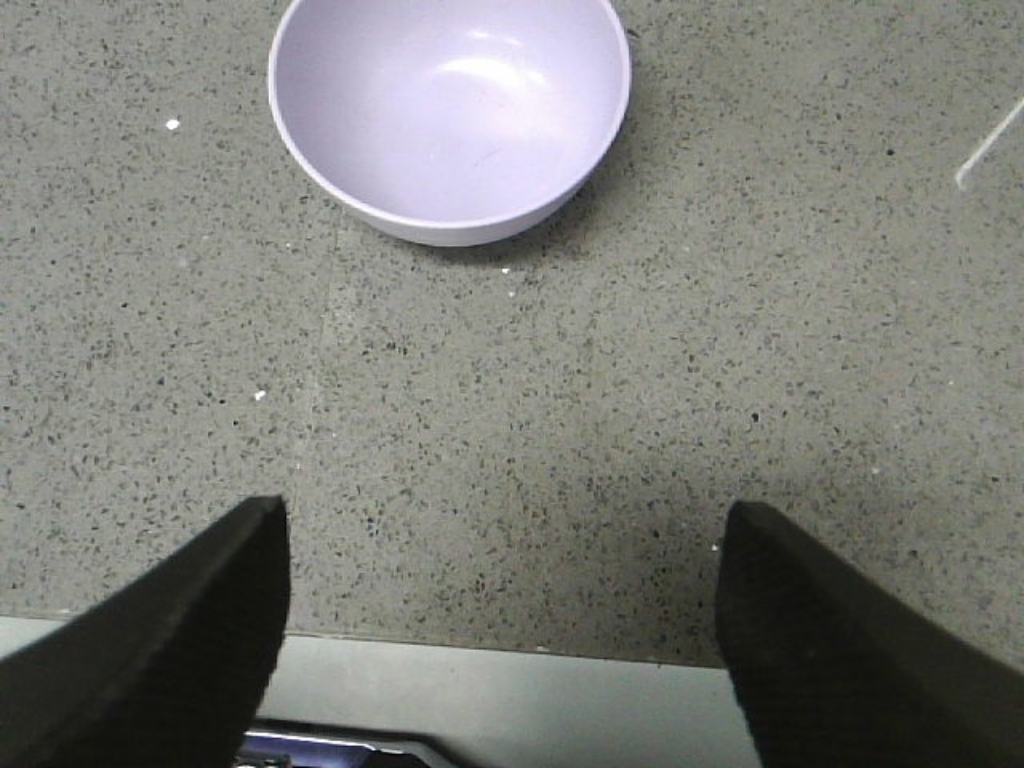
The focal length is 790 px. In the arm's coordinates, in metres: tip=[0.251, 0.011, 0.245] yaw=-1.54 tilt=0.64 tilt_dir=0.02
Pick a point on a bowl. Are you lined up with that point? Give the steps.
Bowl: at (453, 119)
Spot straight below the gripper: (493, 568)
Gap right in the image ~ -0.021 m
Gap up in the image ~ 0.188 m
Image right, in the arm's axes = (cos(yaw), sin(yaw)) = (cos(-1.54), sin(-1.54)) = (0.031, -1.000)
Image up, in the arm's axes = (-sin(yaw), cos(yaw)) = (1.000, 0.031)
Move = gap right * image right + gap up * image up = -0.021 * (0.031, -1.000) + 0.188 * (1.000, 0.031) = (0.187, 0.027) m
New position = tip + move = (0.251, 0.011) + (0.187, 0.027) = (0.438, 0.038) m
Distance to move = sqrt(0.187**2 + 0.027**2) = 0.189 m
Lined up (within 0.02 m)? 0.189 >= 0.02, so no
